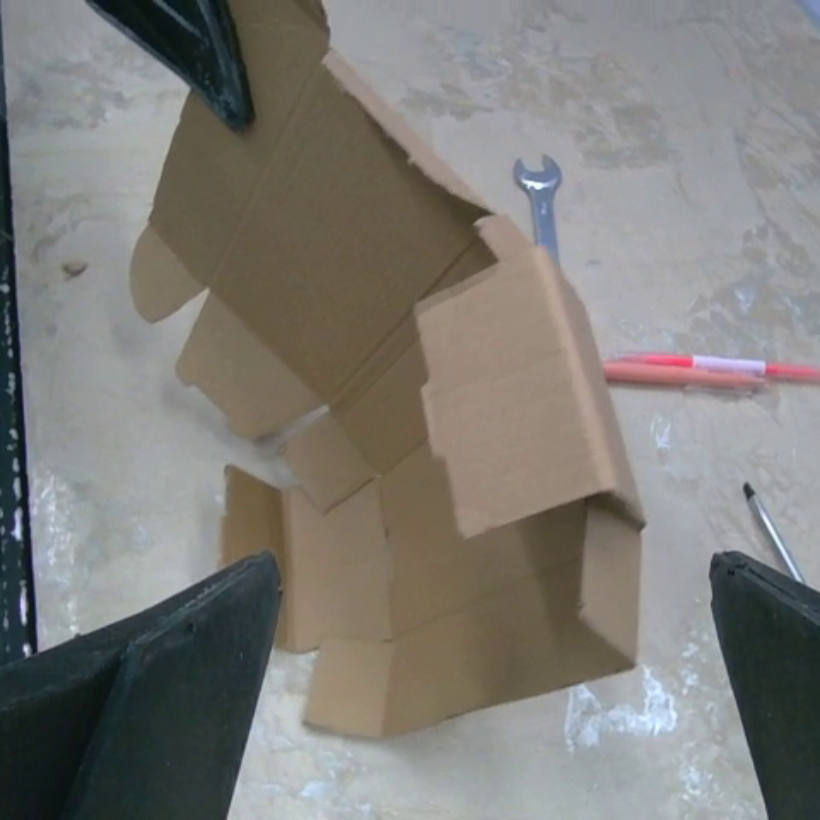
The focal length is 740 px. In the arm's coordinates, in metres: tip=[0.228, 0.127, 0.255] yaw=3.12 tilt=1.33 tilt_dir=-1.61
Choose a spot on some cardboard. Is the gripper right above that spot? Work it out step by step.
Cardboard: at (393, 315)
Where the gripper would land: (456, 699)
Offset right in the image ≈ -0.035 m
Offset up in the image ≈ 0.151 m
Image right, in the arm's axes = (cos(yaw), sin(yaw)) = (cos(3.12), sin(3.12)) = (-1.000, 0.022)
Image up, in the arm's axes = (-sin(yaw), cos(yaw)) = (-0.022, -1.000)
Move = offset right × image right + offset up × image up = -0.035 × (-1.000, 0.022) + 0.151 × (-0.022, -1.000) = (0.032, -0.152) m
Goal = tip + move = (0.228, 0.127) + (0.032, -0.152) = (0.260, -0.025) m
Length of the move = √(0.032² + (-0.152)²) = 0.155 m
Lined up (within 0.02 m)? 0.155 ≥ 0.02, so no
